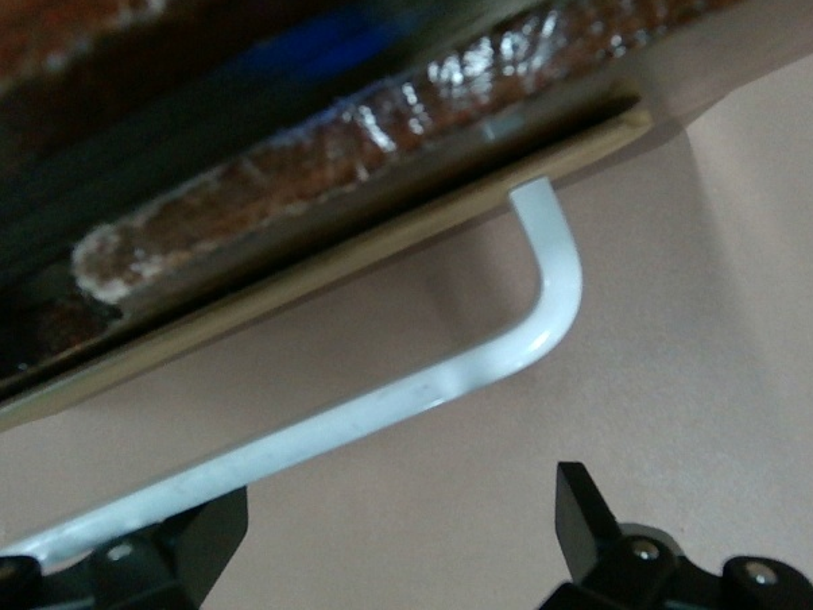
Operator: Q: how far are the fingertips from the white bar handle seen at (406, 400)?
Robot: around 82 millimeters
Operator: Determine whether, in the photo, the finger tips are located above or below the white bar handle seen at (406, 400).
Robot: below
